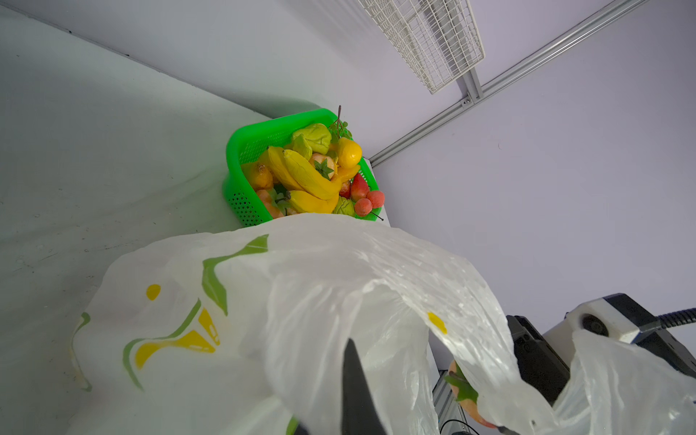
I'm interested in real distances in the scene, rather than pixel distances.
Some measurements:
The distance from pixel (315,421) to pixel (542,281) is 0.827 m.
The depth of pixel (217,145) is 0.427 m.
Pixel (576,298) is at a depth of 0.625 m.
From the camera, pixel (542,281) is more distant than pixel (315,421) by 0.604 m.
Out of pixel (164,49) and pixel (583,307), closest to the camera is pixel (583,307).
